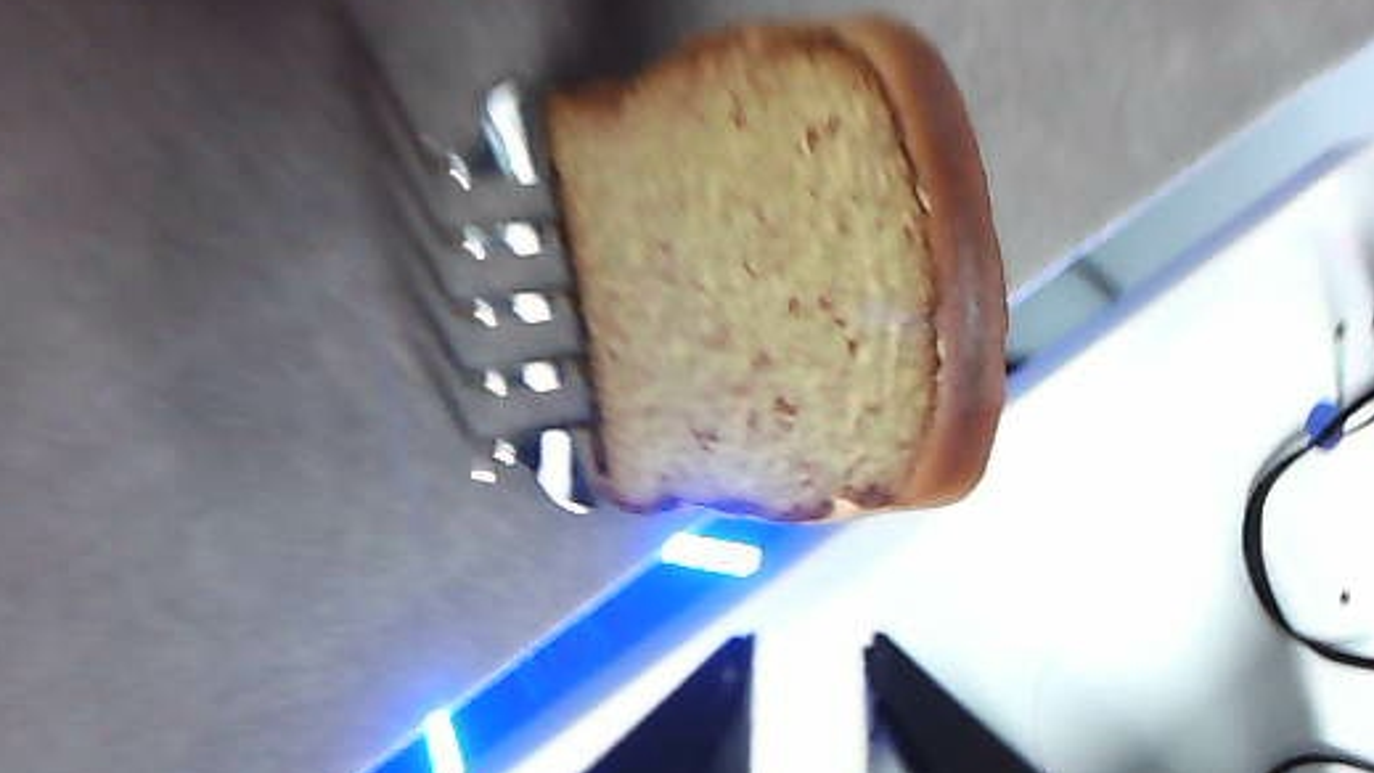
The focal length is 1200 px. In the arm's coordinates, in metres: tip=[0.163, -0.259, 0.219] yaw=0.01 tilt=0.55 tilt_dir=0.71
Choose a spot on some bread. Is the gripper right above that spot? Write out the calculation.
Bread: at (774, 197)
Going straight down, the gripper lands at: (475, 524)
Gap right in the picture ≈ 0.045 m
Gap up in the picture ≈ 0.075 m
Picture right, in the arm's axes = (cos(yaw), sin(yaw)) = (cos(0.01), sin(0.01)) = (1.000, 0.010)
Picture up, in the arm's axes = (-sin(yaw), cos(yaw)) = (-0.010, 1.000)
Move = gap right × picture right + gap up × picture up = 0.045 × (1.000, 0.010) + 0.075 × (-0.010, 1.000) = (0.044, 0.075) m
New position = tip + move = (0.163, -0.259) + (0.044, 0.075) = (0.207, -0.184) m
Distance to move = √(0.044² + 0.075²) = 0.087 m
Lined up (within 0.02 m)? 0.087 ≥ 0.02, so no
